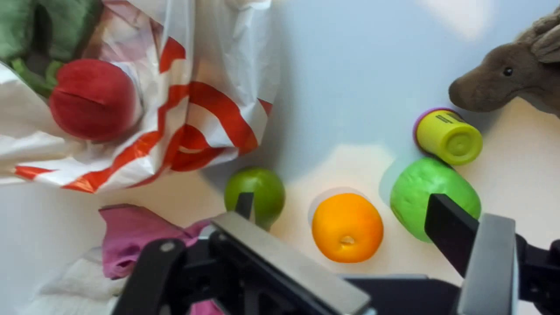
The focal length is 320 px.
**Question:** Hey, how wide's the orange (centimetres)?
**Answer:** approx. 8 centimeters

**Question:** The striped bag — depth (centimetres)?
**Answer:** approx. 31 centimeters

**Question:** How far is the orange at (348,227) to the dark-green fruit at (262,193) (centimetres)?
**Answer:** approx. 9 centimeters

